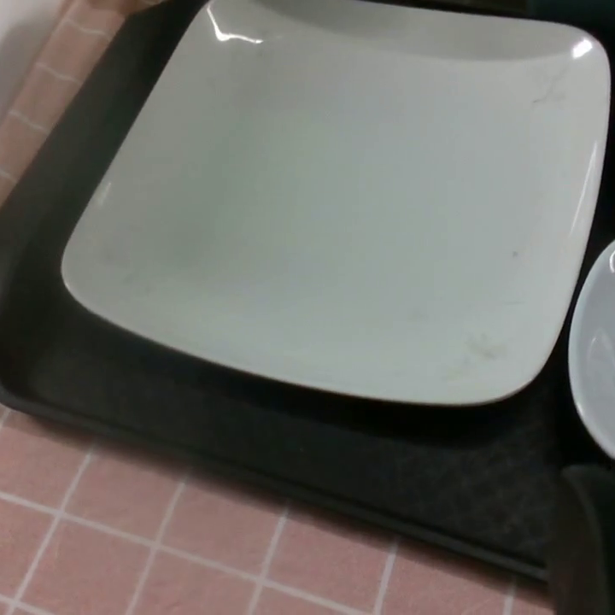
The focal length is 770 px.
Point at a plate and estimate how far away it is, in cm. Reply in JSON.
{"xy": [331, 233], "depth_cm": 39.6}
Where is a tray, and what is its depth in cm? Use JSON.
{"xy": [445, 479], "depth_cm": 32.8}
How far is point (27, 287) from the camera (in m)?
0.382
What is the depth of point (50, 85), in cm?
46.5
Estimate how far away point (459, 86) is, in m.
0.435
